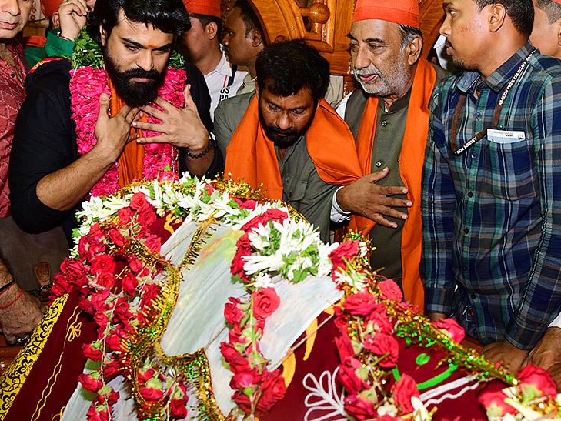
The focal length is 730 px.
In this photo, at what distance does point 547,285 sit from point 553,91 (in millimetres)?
625

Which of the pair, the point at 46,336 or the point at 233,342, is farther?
the point at 46,336

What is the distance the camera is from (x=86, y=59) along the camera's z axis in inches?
117

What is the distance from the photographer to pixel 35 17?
7.09 meters

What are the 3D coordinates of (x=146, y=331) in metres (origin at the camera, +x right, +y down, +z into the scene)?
(-0.33, 0.30, 1.87)

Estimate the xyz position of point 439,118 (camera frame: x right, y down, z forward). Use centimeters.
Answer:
(61, -35, 273)

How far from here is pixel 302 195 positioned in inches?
128

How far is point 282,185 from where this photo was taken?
3.30 m

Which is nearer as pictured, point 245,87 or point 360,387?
point 360,387

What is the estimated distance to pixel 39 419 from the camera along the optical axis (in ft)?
7.27

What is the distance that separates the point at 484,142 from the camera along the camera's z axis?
98.1 inches

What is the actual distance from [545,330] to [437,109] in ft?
3.01

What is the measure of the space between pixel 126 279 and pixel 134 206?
0.31 metres

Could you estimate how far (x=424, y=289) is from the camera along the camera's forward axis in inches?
112

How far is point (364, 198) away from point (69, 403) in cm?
141

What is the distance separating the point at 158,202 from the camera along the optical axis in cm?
230

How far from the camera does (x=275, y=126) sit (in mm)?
3155

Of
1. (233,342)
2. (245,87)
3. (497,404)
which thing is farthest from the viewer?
(245,87)

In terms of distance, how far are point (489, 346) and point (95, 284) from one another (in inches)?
50.8

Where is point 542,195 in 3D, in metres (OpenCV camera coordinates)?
(0.85, -0.05, 2.33)

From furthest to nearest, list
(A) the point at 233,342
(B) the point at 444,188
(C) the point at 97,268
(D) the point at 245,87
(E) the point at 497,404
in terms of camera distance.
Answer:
1. (D) the point at 245,87
2. (B) the point at 444,188
3. (C) the point at 97,268
4. (A) the point at 233,342
5. (E) the point at 497,404

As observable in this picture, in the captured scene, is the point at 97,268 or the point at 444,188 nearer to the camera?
the point at 97,268

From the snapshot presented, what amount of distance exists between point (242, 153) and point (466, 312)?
1210 millimetres
